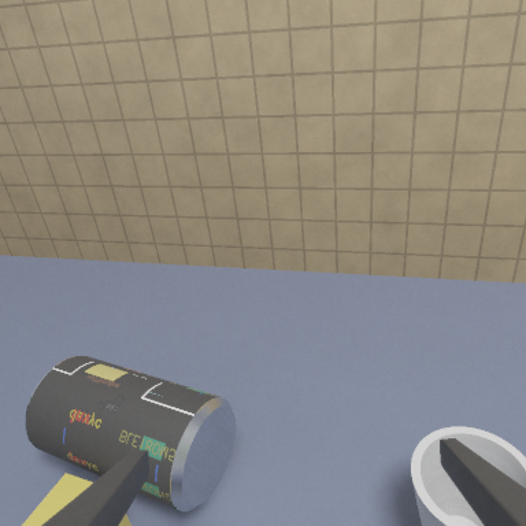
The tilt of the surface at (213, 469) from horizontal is 90 deg.
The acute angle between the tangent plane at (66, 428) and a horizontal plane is 54 deg.
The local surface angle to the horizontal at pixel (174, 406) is 3 deg.
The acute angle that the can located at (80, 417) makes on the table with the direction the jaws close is 25 deg.
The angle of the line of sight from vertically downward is 60 deg.
